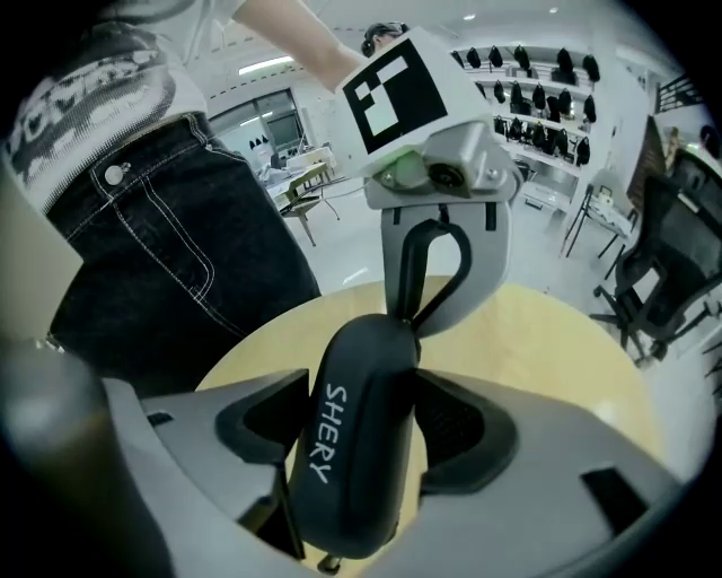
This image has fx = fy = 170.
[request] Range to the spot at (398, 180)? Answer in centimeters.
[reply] 9.1 cm
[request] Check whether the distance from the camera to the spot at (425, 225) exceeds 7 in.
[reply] no
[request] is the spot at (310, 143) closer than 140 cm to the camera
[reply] no
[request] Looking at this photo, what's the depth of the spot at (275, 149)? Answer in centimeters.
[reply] 338.1 cm
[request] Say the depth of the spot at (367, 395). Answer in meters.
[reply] 0.086 m
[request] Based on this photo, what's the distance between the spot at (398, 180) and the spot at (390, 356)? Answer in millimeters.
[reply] 107 mm
